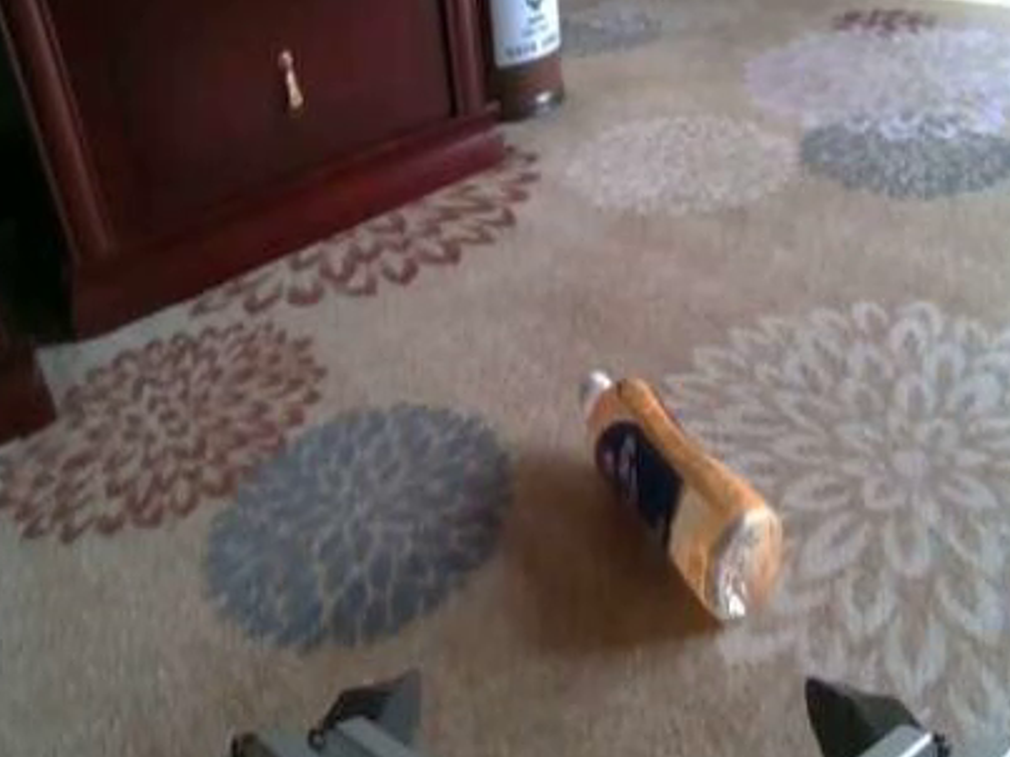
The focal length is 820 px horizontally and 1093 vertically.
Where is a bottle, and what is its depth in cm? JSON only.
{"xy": [677, 495], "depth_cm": 53.4}
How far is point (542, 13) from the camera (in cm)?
129.1
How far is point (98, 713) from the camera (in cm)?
52.3
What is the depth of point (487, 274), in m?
0.935
